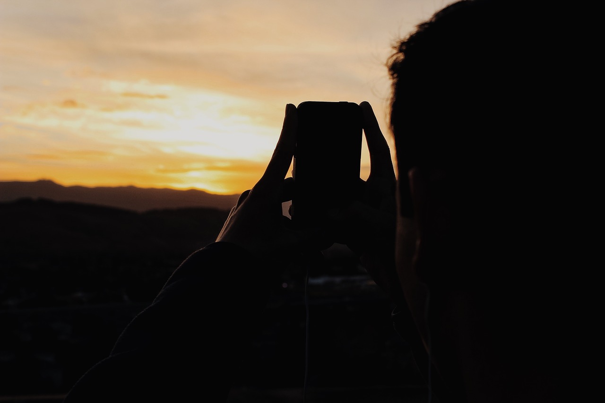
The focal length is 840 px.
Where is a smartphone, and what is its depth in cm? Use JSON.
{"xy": [325, 159], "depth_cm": 81.8}
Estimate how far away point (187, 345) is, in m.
0.612
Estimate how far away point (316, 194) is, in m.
0.818
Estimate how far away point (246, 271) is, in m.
0.668
